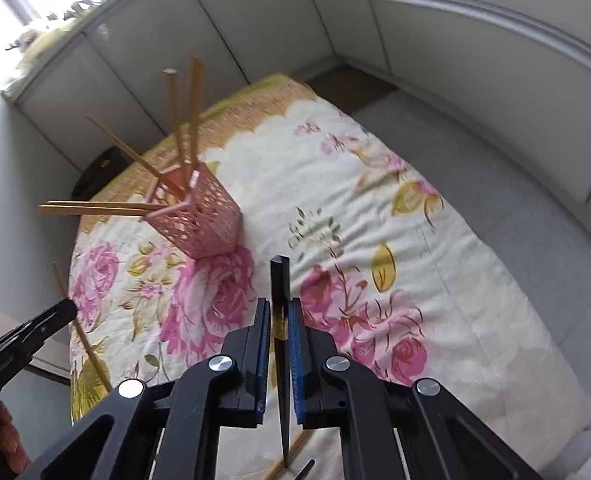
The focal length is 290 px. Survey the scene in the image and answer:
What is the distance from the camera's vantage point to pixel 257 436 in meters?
0.21

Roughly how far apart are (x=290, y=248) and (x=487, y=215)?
0.52m

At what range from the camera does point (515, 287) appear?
198 millimetres

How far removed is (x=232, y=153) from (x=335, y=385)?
451 millimetres

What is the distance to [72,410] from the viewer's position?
0.942 ft

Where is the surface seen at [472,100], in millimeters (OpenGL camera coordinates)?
(453, 348, -569)

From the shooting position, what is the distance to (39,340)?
5.54 inches

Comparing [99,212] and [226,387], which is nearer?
[226,387]

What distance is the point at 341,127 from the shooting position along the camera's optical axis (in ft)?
1.31

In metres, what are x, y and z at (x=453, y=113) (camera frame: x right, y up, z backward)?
(0.473, 0.370, -0.705)

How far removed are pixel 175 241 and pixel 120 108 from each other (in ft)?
3.00

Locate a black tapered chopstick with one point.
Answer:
(281, 349)

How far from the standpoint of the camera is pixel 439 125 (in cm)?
75.2

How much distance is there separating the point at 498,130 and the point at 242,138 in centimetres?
60.4

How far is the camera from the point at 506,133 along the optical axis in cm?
52.1

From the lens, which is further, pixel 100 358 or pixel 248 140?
pixel 248 140

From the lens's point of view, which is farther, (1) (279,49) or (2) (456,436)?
(1) (279,49)

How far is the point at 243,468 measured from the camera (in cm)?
19.9
